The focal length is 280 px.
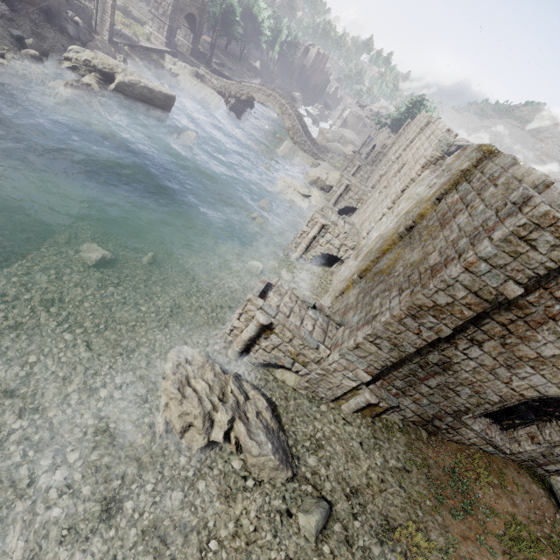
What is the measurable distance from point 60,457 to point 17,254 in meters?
7.69

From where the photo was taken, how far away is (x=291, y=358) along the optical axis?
9953mm

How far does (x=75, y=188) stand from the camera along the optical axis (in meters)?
14.6

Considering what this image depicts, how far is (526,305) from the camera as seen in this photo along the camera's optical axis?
6629 millimetres

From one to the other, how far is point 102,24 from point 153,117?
36.9 ft

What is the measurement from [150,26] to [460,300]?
148 feet

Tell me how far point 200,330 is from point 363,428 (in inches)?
276

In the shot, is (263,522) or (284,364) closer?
(263,522)

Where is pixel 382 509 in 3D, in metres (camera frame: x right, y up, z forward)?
(2.88, -6.43, 7.84)

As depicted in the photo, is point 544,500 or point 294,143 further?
point 294,143

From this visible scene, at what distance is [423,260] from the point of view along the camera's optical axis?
8.66 metres

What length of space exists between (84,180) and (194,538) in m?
17.0

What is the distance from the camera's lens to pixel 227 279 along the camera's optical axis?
14.4 meters

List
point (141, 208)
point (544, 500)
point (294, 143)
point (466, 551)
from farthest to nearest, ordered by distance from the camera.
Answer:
point (294, 143)
point (141, 208)
point (544, 500)
point (466, 551)

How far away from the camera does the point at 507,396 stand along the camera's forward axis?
26.4 ft

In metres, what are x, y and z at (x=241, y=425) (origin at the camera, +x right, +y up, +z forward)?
(-1.06, -4.07, 7.82)

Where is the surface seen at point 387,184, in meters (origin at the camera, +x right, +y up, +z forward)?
(8.18, 7.31, 21.36)

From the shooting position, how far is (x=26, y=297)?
9305 mm

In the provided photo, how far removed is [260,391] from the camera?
9953 millimetres

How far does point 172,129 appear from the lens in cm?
2333

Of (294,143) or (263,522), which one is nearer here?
(263,522)

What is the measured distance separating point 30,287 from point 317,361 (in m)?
10.2

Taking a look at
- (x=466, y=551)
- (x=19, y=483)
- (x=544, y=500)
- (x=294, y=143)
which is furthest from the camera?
(x=294, y=143)
